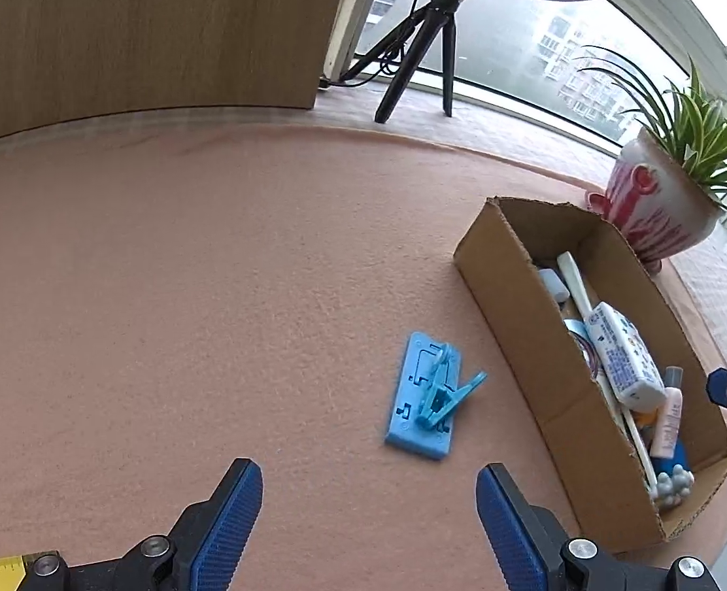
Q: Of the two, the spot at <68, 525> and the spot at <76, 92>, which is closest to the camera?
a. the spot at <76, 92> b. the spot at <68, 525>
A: b.
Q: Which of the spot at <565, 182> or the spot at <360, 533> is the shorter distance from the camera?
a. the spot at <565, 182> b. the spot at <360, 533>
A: b.
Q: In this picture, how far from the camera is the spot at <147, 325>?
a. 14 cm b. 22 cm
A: b.
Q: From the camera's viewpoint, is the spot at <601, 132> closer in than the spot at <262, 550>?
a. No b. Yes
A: a.
